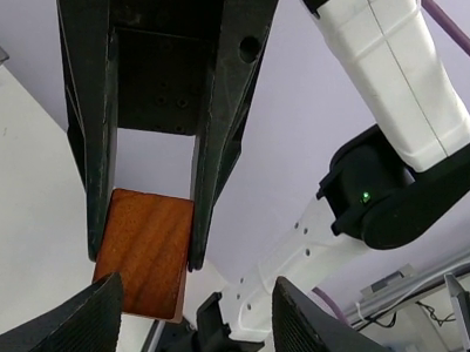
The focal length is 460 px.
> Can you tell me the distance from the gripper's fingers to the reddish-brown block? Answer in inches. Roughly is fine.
1
